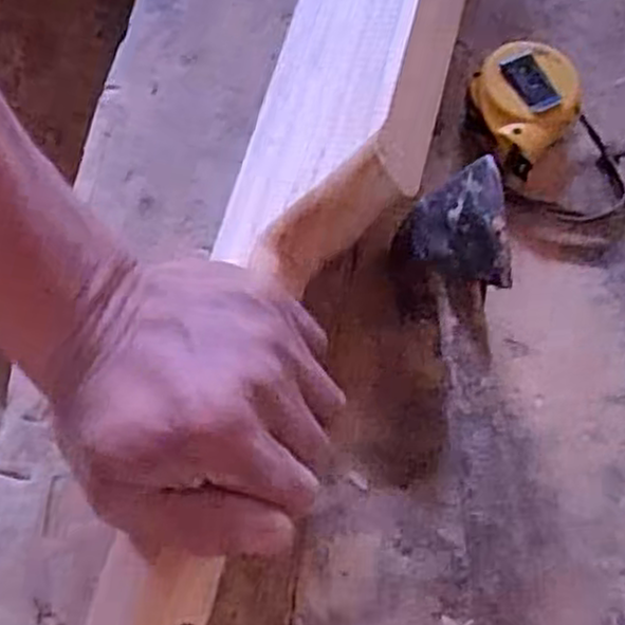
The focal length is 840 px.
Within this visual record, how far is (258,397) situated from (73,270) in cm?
8.0

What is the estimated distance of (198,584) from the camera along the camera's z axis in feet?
1.058

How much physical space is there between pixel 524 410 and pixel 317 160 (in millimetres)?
151

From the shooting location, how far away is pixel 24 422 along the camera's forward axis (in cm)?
38.9

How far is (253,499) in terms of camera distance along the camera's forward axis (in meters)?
0.302

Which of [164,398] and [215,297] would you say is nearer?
[164,398]

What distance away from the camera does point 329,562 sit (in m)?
0.366

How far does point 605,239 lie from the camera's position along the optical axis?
0.421 metres

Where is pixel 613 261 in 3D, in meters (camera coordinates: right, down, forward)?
(0.152, -0.026, 0.417)

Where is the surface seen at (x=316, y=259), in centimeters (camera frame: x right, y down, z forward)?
(0.2, -2.4, 37.8)

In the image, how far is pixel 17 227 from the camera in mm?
292

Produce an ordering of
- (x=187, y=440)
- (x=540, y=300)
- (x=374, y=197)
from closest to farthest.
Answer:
(x=187, y=440) → (x=374, y=197) → (x=540, y=300)

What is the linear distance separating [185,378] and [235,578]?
112 millimetres

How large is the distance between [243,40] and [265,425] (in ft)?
0.866

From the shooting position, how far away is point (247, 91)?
0.462m

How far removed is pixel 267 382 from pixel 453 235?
4.00 inches

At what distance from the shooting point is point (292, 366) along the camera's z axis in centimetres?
31.7

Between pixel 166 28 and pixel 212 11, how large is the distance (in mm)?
28

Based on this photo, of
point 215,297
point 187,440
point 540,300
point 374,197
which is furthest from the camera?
point 540,300

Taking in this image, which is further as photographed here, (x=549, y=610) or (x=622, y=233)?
(x=622, y=233)

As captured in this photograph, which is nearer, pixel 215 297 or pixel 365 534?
pixel 215 297

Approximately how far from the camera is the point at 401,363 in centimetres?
39.9

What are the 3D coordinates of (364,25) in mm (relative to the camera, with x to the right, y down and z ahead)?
(26, -141, 410)
